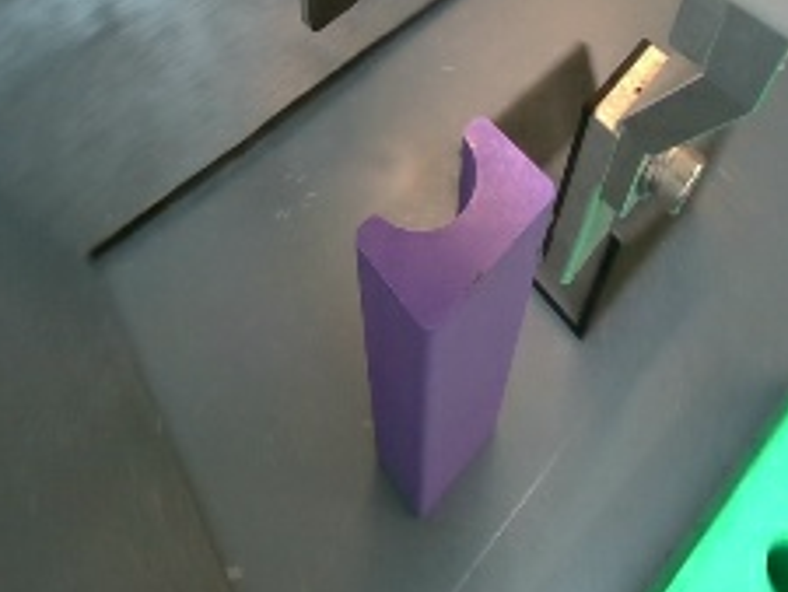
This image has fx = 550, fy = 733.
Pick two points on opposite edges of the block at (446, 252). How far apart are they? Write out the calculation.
Real span ≈ 14.6 cm
Edge pixels: (389, 472), (482, 120)
Span in the image = √((482 - 389)² + (472 - 120)²) = 364 px
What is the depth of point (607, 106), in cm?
10.5
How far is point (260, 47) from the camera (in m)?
0.382
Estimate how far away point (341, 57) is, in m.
0.410
